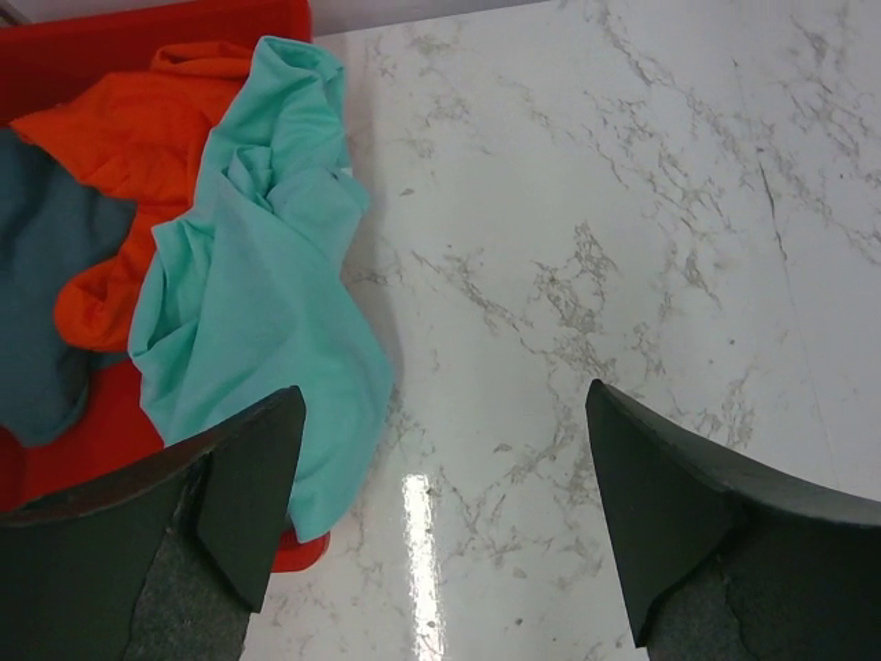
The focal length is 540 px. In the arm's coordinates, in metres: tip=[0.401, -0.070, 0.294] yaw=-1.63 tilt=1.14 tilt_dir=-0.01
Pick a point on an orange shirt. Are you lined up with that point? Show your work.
Orange shirt: pixel (131, 152)
Going straight down, the gripper lands at: (482, 447)
Gap right in the image ≈ -0.276 m
Gap up in the image ≈ 0.231 m
Image right, in the arm's axes = (cos(yaw), sin(yaw)) = (cos(-1.63), sin(-1.63)) = (-0.059, -0.998)
Image up, in the arm's axes = (-sin(yaw), cos(yaw)) = (0.998, -0.059)
Move = gap right × image right + gap up × image up = -0.276 × (-0.059, -0.998) + 0.231 × (0.998, -0.059) = (0.247, 0.262) m
Goal = tip + move = (0.401, -0.070) + (0.247, 0.262) = (0.648, 0.192) m
Distance to move = √(0.247² + 0.262²) = 0.360 m
Lined up (within 0.02 m)? 0.360 ≥ 0.02, so no
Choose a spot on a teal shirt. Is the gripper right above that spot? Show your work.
Teal shirt: pixel (262, 303)
Going straight down, the gripper lands at: (482, 447)
Gap right in the image ≈ -0.142 m
Gap up in the image ≈ 0.091 m
Image right, in the arm's axes = (cos(yaw), sin(yaw)) = (cos(-1.63), sin(-1.63)) = (-0.059, -0.998)
Image up, in the arm's axes = (-sin(yaw), cos(yaw)) = (0.998, -0.059)
Move = gap right × image right + gap up × image up = -0.142 × (-0.059, -0.998) + 0.091 × (0.998, -0.059) = (0.099, 0.136) m
Goal = tip + move = (0.401, -0.070) + (0.099, 0.136) = (0.500, 0.066) m
Distance to move = √(0.099² + 0.136²) = 0.168 m
Lined up (within 0.02 m)? 0.168 ≥ 0.02, so no
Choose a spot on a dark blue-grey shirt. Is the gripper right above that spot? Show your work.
Dark blue-grey shirt: pixel (41, 277)
Going straight down, the gripper lands at: (482, 447)
Gap right in the image ≈ -0.326 m
Gap up in the image ≈ 0.123 m
Image right, in the arm's axes = (cos(yaw), sin(yaw)) = (cos(-1.63), sin(-1.63)) = (-0.059, -0.998)
Image up, in the arm's axes = (-sin(yaw), cos(yaw)) = (0.998, -0.059)
Move = gap right × image right + gap up × image up = -0.326 × (-0.059, -0.998) + 0.123 × (0.998, -0.059) = (0.142, 0.318) m
Goal = tip + move = (0.401, -0.070) + (0.142, 0.318) = (0.543, 0.248) m
Distance to move = √(0.142² + 0.318²) = 0.348 m
Lined up (within 0.02 m)? 0.348 ≥ 0.02, so no
